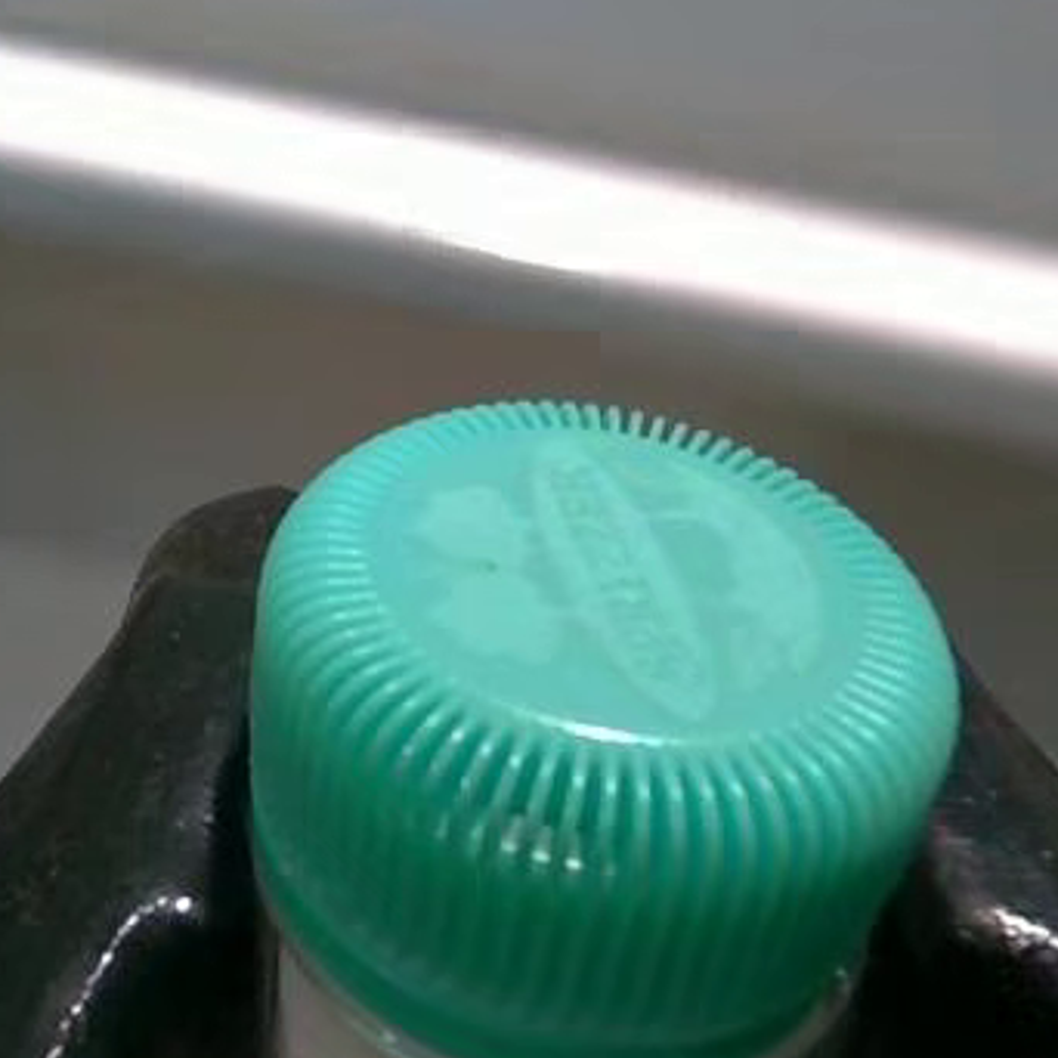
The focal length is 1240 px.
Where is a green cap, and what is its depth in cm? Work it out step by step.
Pixel: (604, 703)
Edges: (259, 640), (908, 857)
Size in the image = √((908 - 259)² + (857 - 640)²) = 684 px
Physical size ≈ 3.3 cm
Distance from the camera = focal length × physical size / size in the image = 1240 × 3.3 / 684 = 6.0 cm
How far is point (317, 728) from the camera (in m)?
0.057
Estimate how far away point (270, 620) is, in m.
0.061
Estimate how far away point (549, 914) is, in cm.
5.4
